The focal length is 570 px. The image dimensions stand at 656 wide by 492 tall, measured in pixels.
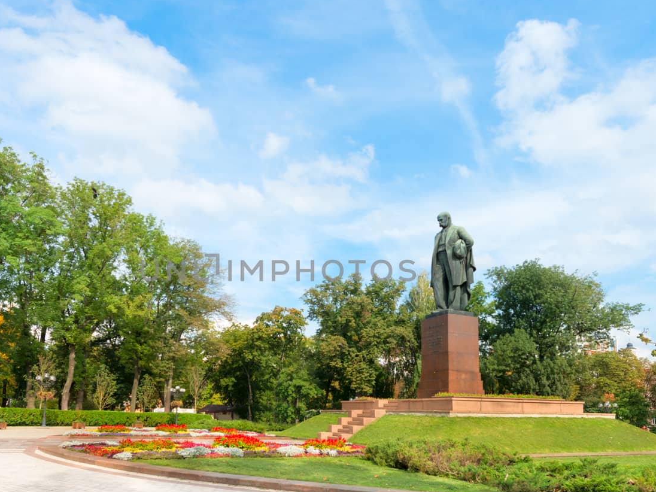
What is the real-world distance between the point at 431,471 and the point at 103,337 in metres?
36.4

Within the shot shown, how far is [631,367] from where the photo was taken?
5486 centimetres

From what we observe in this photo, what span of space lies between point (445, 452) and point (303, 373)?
32.3 m

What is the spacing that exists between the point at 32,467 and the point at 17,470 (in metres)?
0.66

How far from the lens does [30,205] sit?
36.1m

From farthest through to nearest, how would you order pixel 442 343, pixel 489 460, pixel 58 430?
1. pixel 58 430
2. pixel 442 343
3. pixel 489 460

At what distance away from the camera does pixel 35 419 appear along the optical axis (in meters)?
31.3

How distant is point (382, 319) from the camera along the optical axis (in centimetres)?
4485

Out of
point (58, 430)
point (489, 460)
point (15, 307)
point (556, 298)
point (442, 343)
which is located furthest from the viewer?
point (556, 298)

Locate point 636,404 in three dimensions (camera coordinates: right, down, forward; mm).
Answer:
(21711, 11281, 42309)

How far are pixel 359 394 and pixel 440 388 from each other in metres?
21.0

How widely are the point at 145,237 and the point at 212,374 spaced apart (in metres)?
16.8

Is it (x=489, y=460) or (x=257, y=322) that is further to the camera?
(x=257, y=322)

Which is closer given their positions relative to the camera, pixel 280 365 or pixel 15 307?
pixel 15 307

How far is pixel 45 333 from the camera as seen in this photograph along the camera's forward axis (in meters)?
41.0

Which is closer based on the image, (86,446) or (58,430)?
(86,446)

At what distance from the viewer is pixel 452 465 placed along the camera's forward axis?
1229 centimetres

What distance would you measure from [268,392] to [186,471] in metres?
39.6

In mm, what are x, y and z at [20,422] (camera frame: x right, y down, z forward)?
(-17412, 9983, 30603)

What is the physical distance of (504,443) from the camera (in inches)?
724

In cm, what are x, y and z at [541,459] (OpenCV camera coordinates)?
(602, 607, 1662)

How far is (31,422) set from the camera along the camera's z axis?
3113cm

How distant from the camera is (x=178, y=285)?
139ft
